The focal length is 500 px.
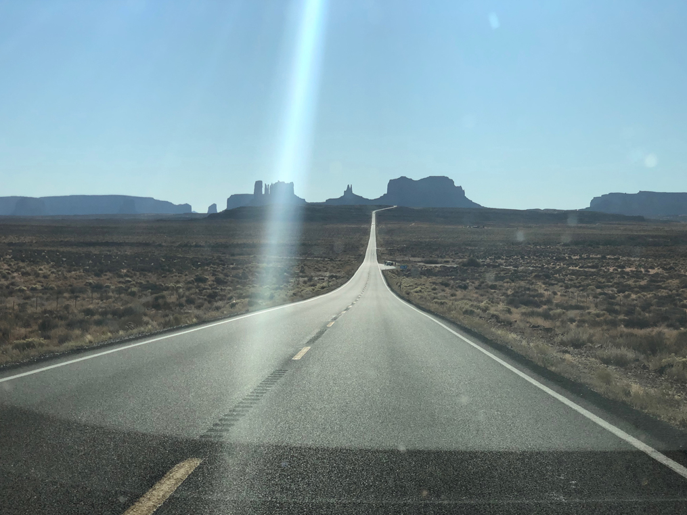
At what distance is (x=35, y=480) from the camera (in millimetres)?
3778

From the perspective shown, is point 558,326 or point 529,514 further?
point 558,326

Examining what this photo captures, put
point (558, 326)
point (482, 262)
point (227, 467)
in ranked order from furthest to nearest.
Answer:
point (482, 262)
point (558, 326)
point (227, 467)

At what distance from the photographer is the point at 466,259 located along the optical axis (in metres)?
61.9

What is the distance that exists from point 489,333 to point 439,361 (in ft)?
14.6

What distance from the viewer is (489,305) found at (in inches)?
910

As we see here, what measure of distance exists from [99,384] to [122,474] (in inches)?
134

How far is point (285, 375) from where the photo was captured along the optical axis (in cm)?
771

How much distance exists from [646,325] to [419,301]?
35.1ft

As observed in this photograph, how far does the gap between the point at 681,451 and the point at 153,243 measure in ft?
251

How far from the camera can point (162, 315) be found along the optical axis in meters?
18.6

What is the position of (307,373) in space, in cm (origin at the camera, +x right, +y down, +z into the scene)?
(-57, 184, 781)

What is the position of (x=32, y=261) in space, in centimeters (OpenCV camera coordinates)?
(-2586, 35, 4127)

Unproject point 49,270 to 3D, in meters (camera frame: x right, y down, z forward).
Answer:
(-21.01, 0.93, 35.45)

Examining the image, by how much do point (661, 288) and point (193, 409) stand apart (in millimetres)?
30741

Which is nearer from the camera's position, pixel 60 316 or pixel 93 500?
pixel 93 500

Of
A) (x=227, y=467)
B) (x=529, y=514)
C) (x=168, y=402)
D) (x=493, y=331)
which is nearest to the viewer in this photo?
(x=529, y=514)

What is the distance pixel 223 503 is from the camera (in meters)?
3.49

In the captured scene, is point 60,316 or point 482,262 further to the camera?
point 482,262

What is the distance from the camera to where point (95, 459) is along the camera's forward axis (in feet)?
13.7

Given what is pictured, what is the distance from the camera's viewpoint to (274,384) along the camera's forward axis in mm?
7125

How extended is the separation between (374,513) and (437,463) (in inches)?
40.5

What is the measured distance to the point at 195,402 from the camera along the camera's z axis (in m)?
6.05
